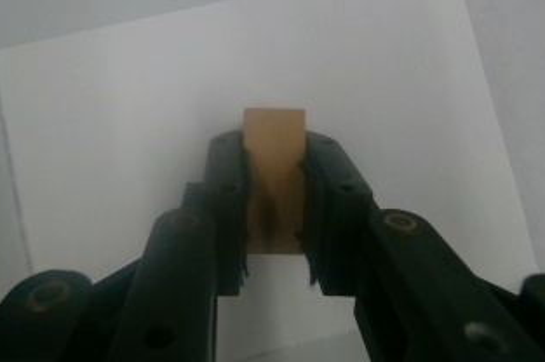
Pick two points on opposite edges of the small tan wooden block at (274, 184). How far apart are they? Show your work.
Real span ≈ 3.5 cm
Edge pixels: (274, 108), (274, 253)
Span in pixels = 253 − 108 = 145 px
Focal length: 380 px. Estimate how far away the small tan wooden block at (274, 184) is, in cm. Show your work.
Distance from the camera = focal length × real span ÷ span in pixels = 380 × 3.5 ÷ 145 = 9.2 cm
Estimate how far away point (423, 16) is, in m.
0.120
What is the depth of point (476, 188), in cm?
11.7
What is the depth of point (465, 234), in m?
0.116
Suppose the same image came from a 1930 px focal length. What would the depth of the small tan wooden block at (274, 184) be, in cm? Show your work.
Distance from the camera = focal length × real span ÷ span in pixels = 1930 × 3.5 ÷ 145 = 46.6 cm
